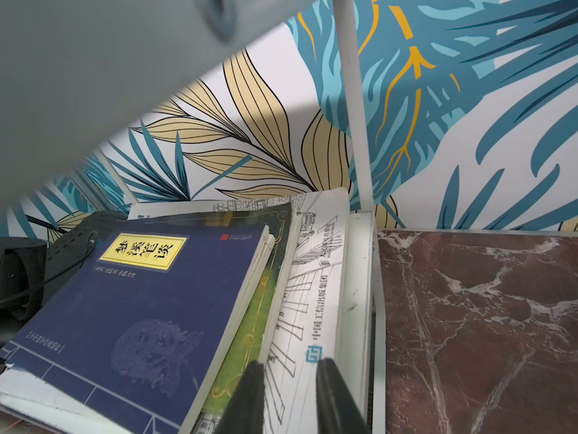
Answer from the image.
(1) How far does the camera sit from the spot at x=541, y=70? I need it in mm. Answer in JSON.
Solution: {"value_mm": 297}
(2) What depth does the camera see the spot at x=528, y=100 at? I need it in mm. Answer in JSON.
Solution: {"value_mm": 317}
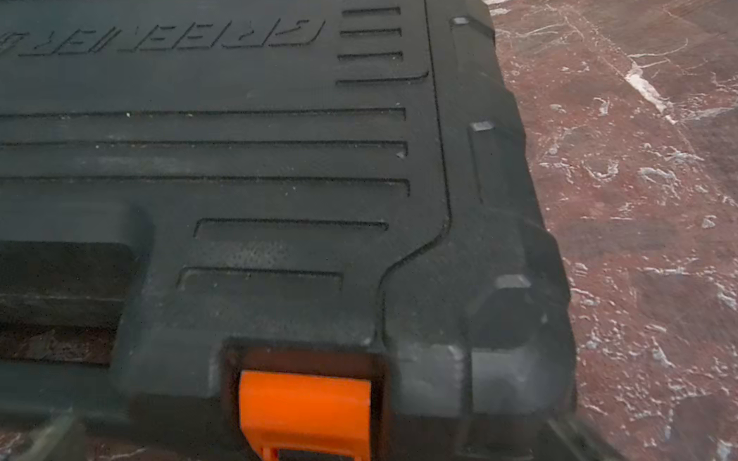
(3) How far does the camera sit from the spot at x=225, y=156? I need it in mm. Answer in JSON.
Solution: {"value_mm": 165}
(4) What depth does the camera see the spot at x=359, y=409 at? I need it in mm. Answer in JSON.
Solution: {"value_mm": 131}
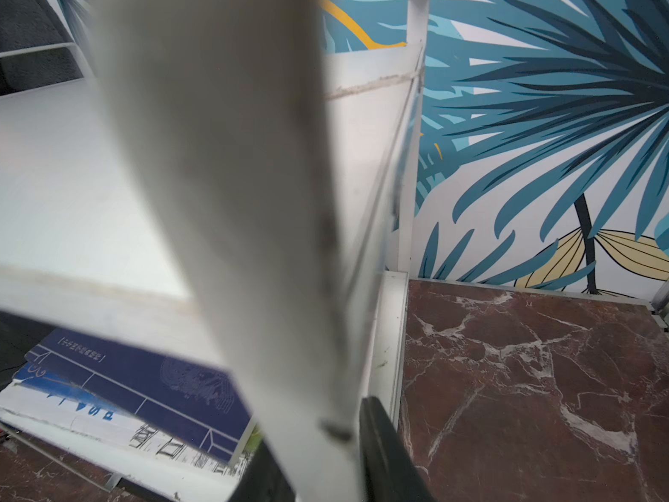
(5) How far does the camera sit from the spot at x=422, y=432? I need it in mm. Answer in JSON.
Solution: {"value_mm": 338}
(6) What depth does the camera see the spot at x=544, y=77 at? I need it in mm. Answer in JSON.
Solution: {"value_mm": 342}
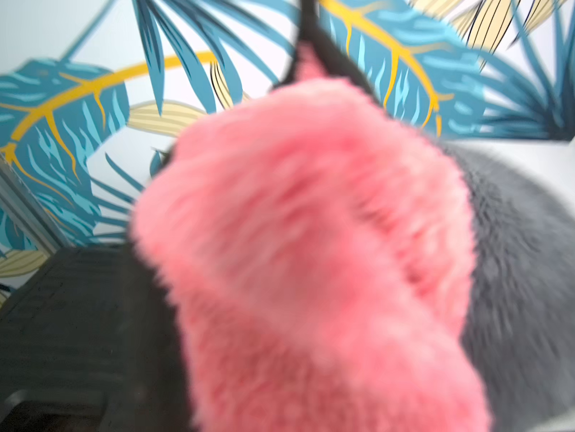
(7) How far does the camera sit from the spot at x=57, y=220? I need it in mm. Answer in JSON.
Solution: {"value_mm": 535}
(8) What depth does the camera see the spot at x=208, y=113 at? I need it in mm. Answer in JSON.
Solution: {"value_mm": 417}
